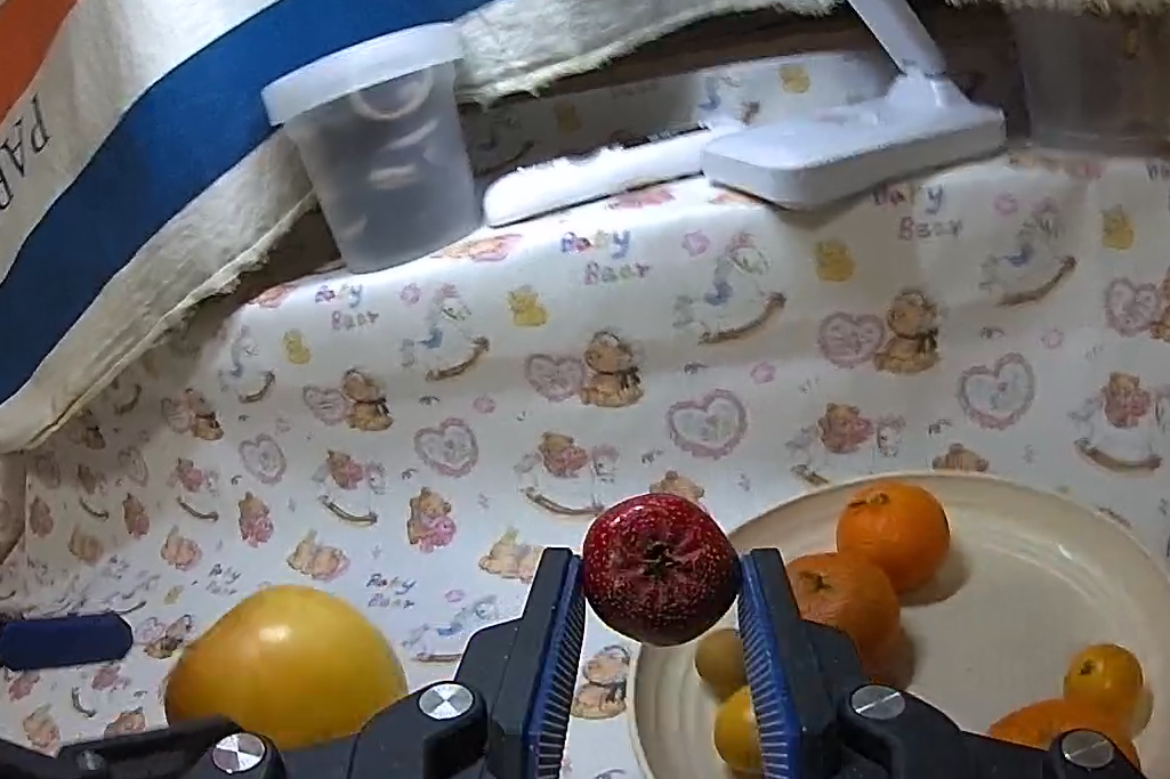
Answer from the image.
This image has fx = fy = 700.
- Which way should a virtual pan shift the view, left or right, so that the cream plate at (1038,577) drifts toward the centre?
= right
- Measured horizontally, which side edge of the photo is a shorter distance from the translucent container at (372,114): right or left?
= left
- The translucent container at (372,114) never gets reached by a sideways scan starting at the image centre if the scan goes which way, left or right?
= right
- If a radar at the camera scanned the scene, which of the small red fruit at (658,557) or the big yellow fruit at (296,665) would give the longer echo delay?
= the big yellow fruit
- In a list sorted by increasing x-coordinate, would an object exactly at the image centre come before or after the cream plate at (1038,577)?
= before
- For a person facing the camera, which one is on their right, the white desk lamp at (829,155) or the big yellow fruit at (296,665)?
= the big yellow fruit
